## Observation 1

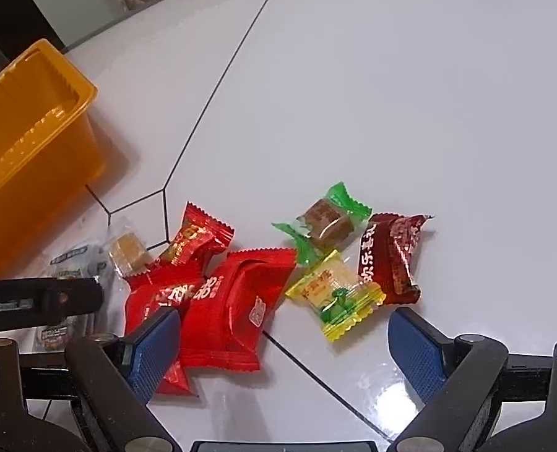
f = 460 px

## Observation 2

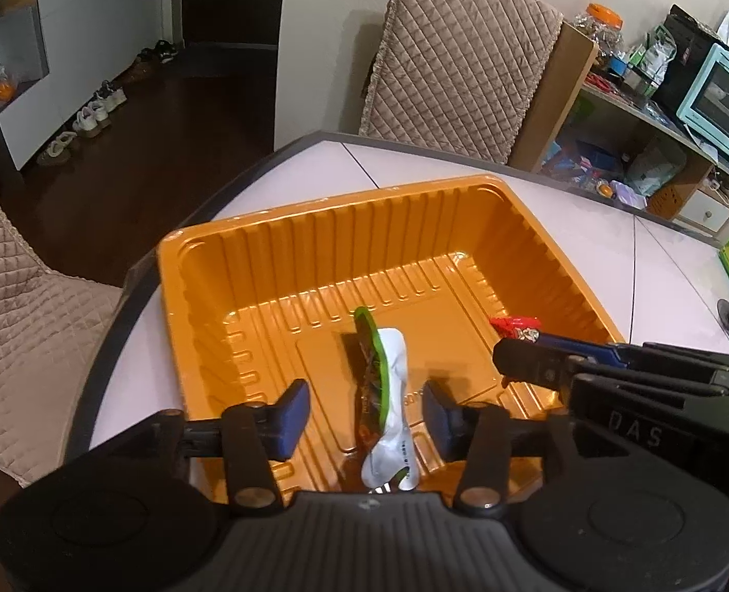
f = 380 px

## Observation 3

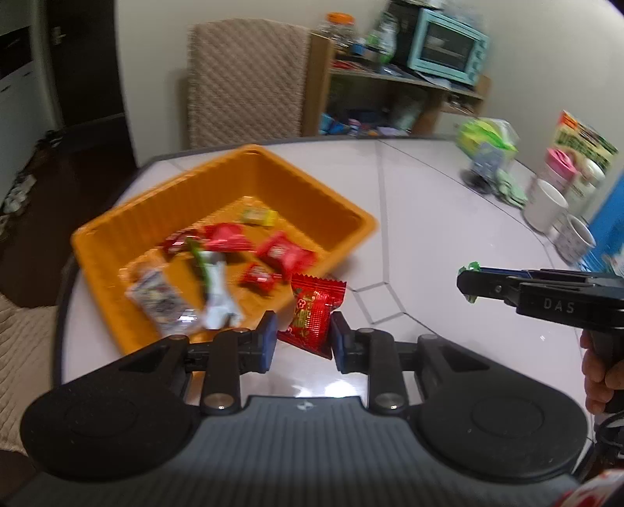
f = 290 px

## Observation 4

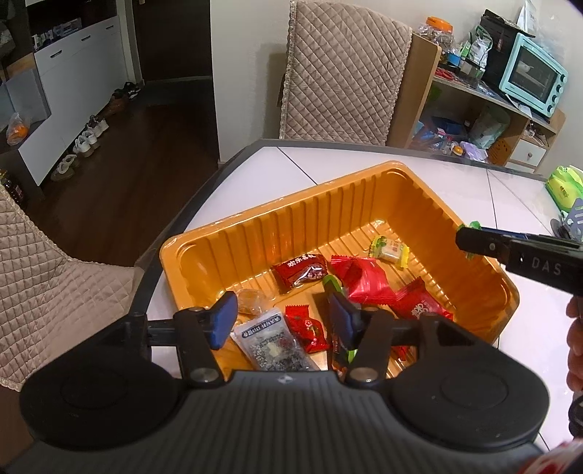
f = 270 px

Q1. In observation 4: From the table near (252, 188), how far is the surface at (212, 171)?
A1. The distance from the table near (252, 188) to the surface at (212, 171) is 120.5 centimeters.

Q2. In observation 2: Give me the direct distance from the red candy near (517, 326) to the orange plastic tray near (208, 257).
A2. Going straight from the red candy near (517, 326) to the orange plastic tray near (208, 257) covers 19.0 centimeters.

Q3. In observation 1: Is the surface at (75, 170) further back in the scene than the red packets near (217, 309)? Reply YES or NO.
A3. YES

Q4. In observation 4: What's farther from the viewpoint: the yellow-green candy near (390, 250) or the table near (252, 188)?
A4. Of the yellow-green candy near (390, 250) and the table near (252, 188), the one sitting further away is the table.

